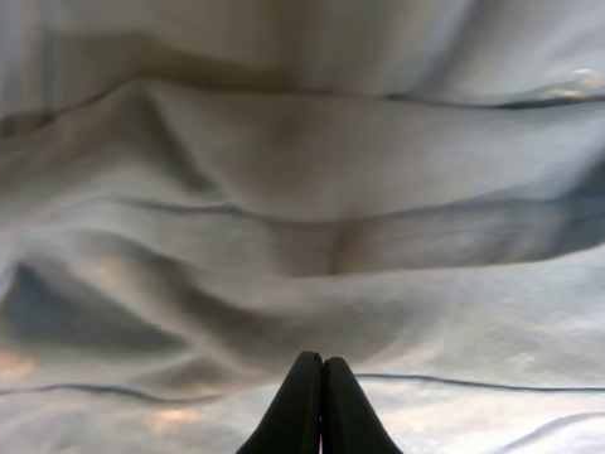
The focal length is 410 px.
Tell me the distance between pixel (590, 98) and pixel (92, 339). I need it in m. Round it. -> 0.16 m
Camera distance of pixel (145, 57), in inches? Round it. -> 4 in
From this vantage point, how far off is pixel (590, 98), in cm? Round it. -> 9 cm
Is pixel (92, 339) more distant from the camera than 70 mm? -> yes
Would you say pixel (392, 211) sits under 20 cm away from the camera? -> yes
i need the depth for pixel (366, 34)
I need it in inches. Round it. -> 3 in
